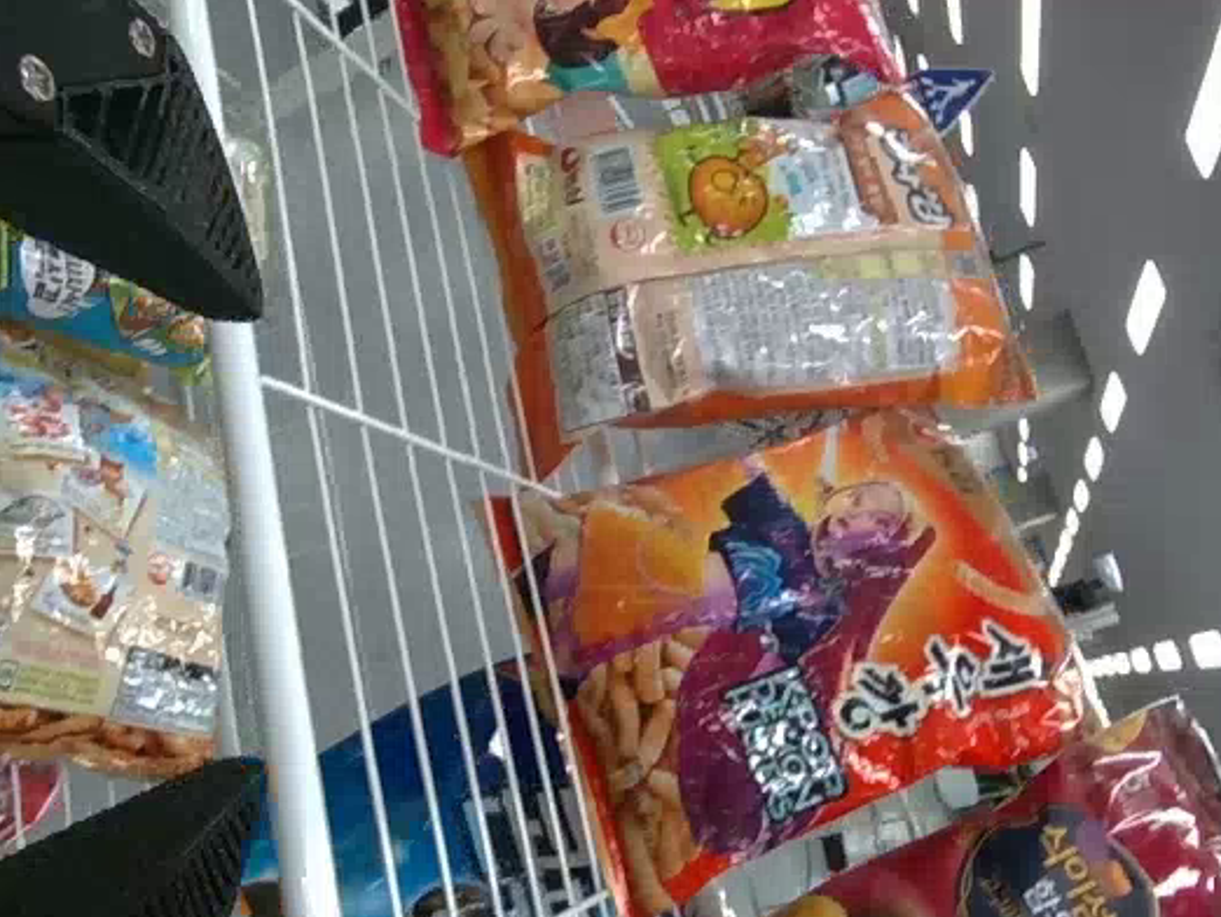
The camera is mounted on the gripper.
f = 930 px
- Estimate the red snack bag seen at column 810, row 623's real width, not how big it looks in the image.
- About 0.197 meters across.
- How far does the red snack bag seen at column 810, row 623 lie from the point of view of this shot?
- Maybe 0.354 meters.
